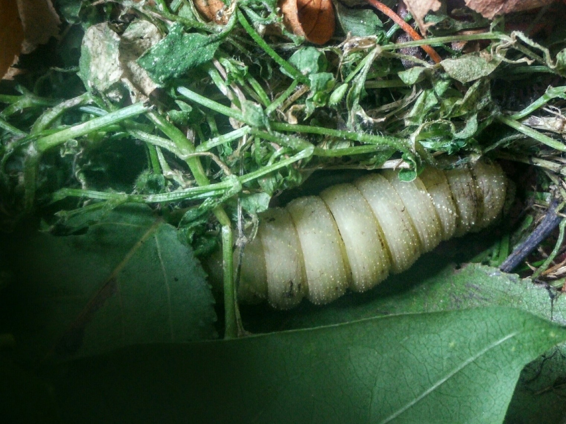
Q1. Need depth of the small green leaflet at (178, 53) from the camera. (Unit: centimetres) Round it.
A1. About 8cm

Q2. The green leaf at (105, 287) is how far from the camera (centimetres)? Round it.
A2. About 8cm

